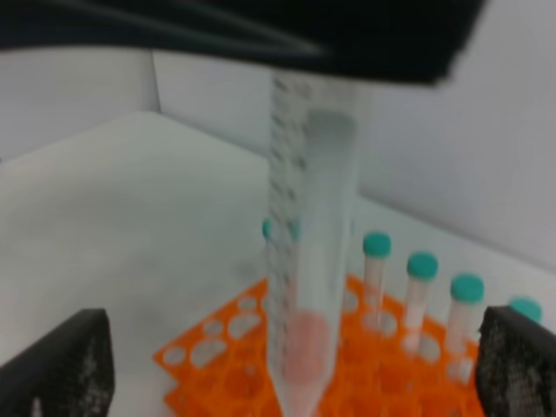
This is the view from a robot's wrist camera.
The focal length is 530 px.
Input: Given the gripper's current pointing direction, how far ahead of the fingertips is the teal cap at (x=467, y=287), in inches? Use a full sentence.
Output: Along where the gripper points, the separation between its tips and the teal cap at (x=467, y=287) is 8.8 in.
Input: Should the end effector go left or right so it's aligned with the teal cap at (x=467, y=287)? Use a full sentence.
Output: Relative to my fingers, the teal cap at (x=467, y=287) is on my right.
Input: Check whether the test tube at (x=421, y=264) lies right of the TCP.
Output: yes
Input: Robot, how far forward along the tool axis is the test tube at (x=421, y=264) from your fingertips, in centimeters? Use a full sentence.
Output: The forward distance from the fingertips along the gripper's pointing direction to the test tube at (x=421, y=264) is 24.4 cm.
